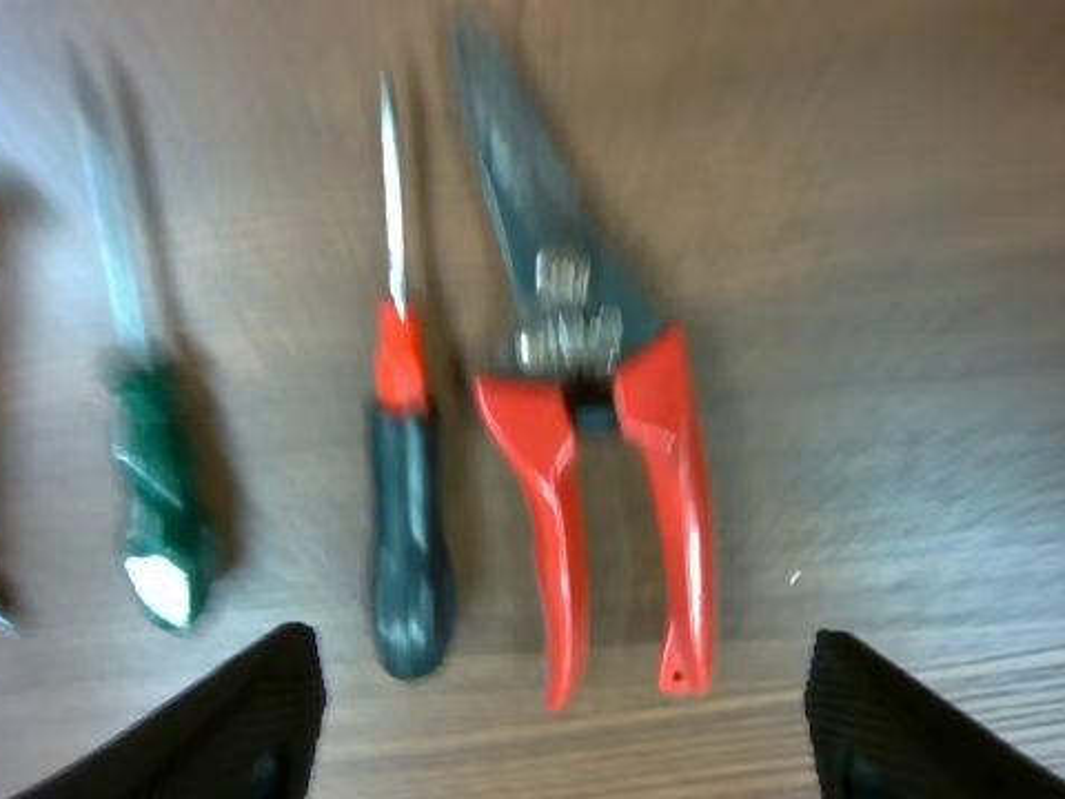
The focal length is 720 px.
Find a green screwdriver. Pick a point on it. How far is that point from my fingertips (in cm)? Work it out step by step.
Where the fingertips would meet: at (562, 661), depth ≈ 9.5 cm
Green screwdriver: at (167, 544), depth ≈ 17.4 cm
Ahead = object depth - fingertip depth = 17.4 - 9.5 = 7.9 cm
Right of the fingertips ≈ -9.6 cm
Down from the fingertips ≈ 0.1 cm
Total distance = √(ahead² + right² + down²) = √(7.9² + (-9.6)² + 0.1²) = 12.4 cm
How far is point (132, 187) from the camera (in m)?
0.165
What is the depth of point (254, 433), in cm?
18.4
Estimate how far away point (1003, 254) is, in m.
0.171
